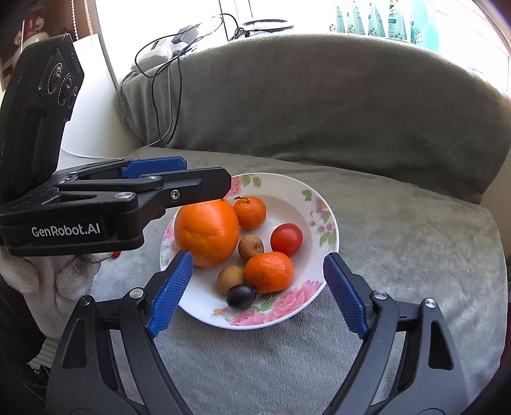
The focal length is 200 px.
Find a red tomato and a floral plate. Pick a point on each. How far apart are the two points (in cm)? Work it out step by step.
Red tomato: at (286, 239), depth ≈ 17.3 cm
Floral plate: at (289, 188), depth ≈ 22.2 cm
Difference in the image plane ≈ 5.0 cm
Depth difference = 22.2 − 17.3 = 4.9 cm
Total distance = √(difference in the image plane² + depth difference²) = √(5.0² + 4.9²) = 7.0 cm
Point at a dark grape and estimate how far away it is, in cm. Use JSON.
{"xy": [241, 296], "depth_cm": 13.5}
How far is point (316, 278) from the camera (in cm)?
14.4
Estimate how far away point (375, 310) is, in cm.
6.1
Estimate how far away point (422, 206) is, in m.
0.19
